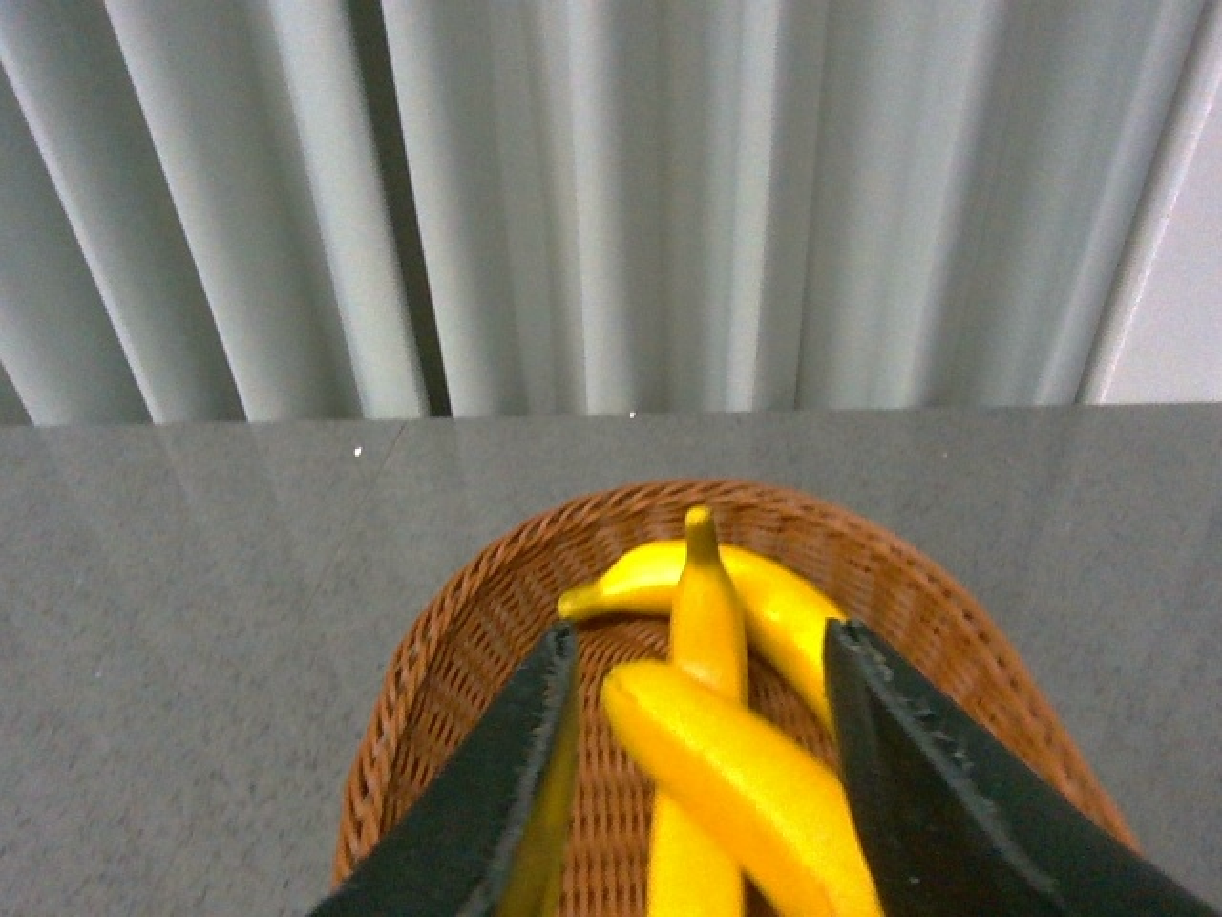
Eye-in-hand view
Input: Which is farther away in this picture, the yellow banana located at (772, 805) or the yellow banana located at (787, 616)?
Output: The yellow banana located at (787, 616)
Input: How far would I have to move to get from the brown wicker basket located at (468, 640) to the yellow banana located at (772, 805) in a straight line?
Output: 163 mm
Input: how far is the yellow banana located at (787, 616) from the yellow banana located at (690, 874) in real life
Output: 130 mm
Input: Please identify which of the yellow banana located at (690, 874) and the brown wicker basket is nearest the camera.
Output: The yellow banana
